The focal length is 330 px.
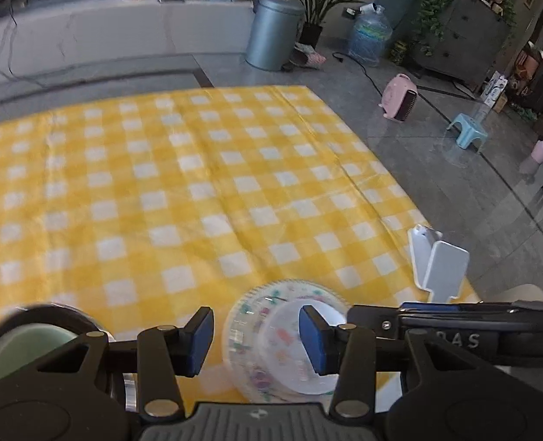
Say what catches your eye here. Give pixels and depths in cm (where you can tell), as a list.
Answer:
- pink heater (397, 98): 157.6 cm
- metal bin (274, 31): 149.7 cm
- blue stool (467, 129): 170.2 cm
- yellow checked tablecloth (169, 189): 40.9 cm
- white plastic rack (436, 263): 38.5 cm
- clear patterned plate (251, 316)

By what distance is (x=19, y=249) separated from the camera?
29.5 cm

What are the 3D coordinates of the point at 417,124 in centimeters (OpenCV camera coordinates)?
(88.4, -58.7, 176.3)

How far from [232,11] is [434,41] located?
5.780 ft

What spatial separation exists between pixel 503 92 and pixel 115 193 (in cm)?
391.5

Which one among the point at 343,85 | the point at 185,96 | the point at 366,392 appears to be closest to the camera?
the point at 366,392

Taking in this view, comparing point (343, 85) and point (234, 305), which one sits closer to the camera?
point (234, 305)

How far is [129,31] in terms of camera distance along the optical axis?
1337mm

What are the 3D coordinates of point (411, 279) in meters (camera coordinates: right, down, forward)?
(0.196, 0.080, 0.417)

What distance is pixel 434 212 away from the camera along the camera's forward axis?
4.057 ft

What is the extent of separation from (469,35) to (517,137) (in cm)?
115.1

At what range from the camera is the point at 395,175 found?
1.316 metres

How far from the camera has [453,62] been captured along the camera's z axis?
244.6cm

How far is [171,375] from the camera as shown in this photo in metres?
0.070

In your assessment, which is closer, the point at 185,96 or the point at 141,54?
the point at 185,96

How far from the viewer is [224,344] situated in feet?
0.946

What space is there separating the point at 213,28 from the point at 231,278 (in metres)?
1.664

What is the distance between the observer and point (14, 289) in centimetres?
26.4
